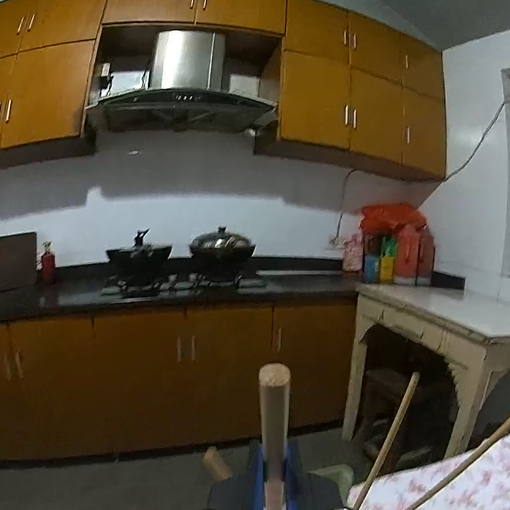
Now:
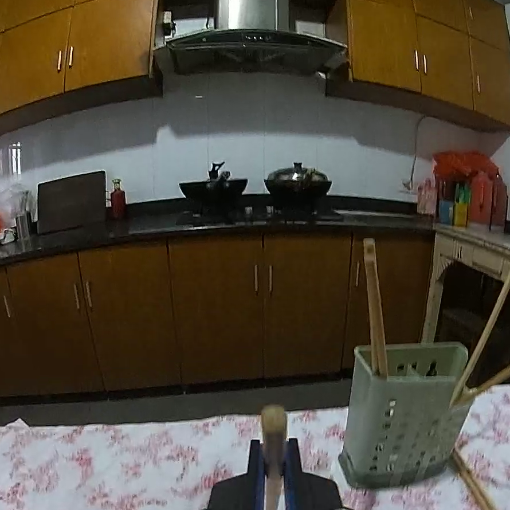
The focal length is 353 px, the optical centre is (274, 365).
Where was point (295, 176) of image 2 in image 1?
[219, 242]
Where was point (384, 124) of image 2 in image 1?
[312, 181]
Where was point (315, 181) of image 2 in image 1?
[238, 247]
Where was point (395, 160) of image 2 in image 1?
[321, 216]
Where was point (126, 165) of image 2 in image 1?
[58, 225]
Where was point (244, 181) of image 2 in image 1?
[168, 249]
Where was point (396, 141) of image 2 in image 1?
[323, 198]
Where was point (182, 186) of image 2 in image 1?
[109, 253]
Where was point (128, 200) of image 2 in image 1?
[57, 264]
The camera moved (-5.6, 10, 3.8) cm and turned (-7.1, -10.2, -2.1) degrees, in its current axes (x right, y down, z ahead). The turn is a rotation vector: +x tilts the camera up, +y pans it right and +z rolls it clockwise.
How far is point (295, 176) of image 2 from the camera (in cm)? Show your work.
Match in image 1: (219, 242)
Lens distortion: too large to triangulate
Estimated depth ~ 141.8 cm
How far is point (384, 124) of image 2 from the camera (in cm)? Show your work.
Match in image 1: (312, 181)
Lens distortion: too large to triangulate
Estimated depth ~ 163.9 cm
